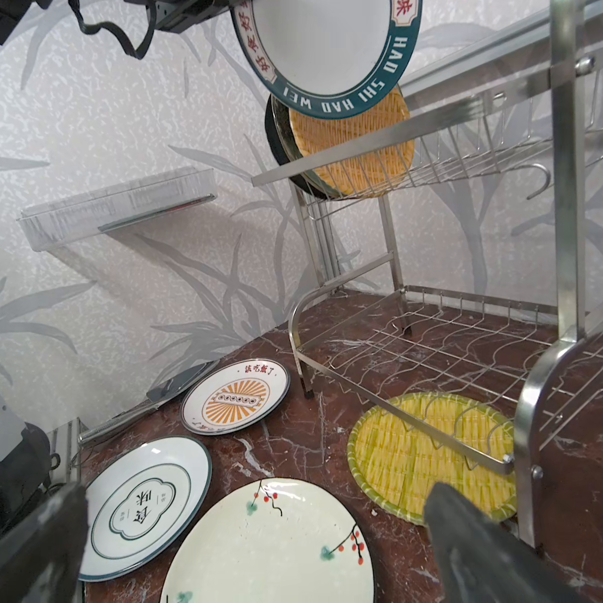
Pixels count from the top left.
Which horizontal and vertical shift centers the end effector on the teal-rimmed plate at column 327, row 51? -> 8.4 cm right, then 15.0 cm up
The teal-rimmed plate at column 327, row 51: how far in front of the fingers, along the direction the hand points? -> about 37.1 cm
